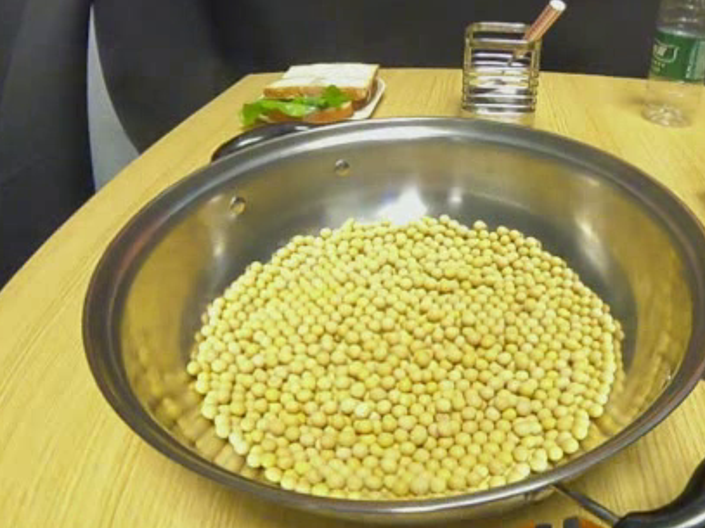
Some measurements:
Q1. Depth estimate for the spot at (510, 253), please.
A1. 31.3cm

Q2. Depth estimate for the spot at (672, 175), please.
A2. 41.9cm

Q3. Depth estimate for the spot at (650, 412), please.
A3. 14.4cm

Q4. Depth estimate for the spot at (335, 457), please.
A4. 21.8cm

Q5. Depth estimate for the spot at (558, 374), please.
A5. 23.4cm

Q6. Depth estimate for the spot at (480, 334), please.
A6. 26.4cm

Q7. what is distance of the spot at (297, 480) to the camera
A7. 21.1cm

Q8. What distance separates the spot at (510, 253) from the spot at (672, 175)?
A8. 22.9cm

